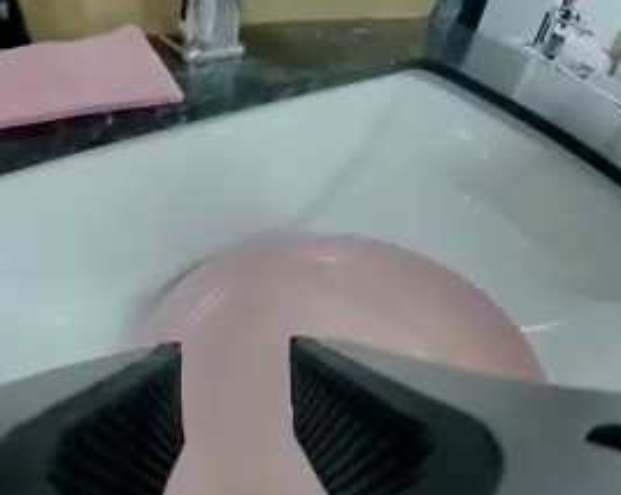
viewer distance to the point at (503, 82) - 332 millimetres.
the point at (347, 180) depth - 302 millimetres.
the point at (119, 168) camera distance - 160 millimetres.
